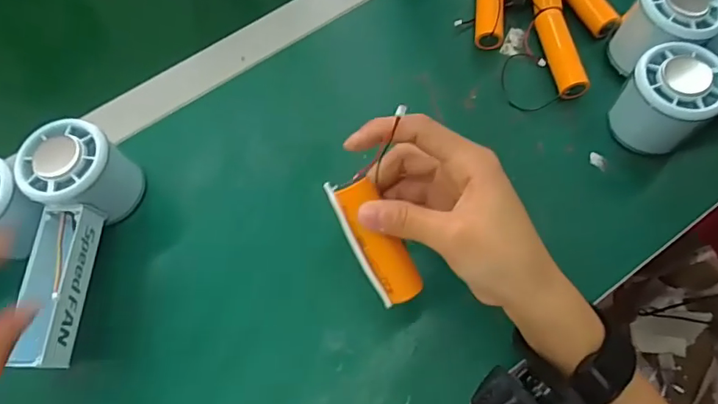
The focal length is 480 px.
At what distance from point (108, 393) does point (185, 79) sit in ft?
0.768

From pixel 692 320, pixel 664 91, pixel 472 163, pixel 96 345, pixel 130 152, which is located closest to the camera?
pixel 472 163

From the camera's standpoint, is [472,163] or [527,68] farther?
[527,68]

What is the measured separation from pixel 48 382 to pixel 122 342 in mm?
44

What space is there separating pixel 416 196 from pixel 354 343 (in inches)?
4.19

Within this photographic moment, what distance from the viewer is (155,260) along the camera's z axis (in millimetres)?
355

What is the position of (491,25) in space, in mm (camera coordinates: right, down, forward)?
(104, -138, 367)

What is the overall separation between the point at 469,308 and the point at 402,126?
0.129 m

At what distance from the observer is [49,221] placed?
0.320 meters

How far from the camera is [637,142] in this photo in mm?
334

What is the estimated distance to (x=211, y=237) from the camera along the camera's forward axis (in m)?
0.360

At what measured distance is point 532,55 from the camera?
0.377m

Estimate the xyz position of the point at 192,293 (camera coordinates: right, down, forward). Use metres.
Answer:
(-0.116, 0.064, 0.347)

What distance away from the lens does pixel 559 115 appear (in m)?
0.361

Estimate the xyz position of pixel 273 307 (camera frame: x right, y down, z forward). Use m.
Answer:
(-0.058, 0.073, 0.339)

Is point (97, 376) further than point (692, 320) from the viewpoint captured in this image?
No

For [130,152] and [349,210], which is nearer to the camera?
[349,210]

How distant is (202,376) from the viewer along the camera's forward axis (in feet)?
1.071

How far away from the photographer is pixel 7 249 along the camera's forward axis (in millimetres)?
308

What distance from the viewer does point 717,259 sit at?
26.59 inches

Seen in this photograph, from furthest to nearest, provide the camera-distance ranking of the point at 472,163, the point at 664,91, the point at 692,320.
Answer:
1. the point at 692,320
2. the point at 664,91
3. the point at 472,163

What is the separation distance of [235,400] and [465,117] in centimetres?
25.1

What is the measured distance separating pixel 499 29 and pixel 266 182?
214mm
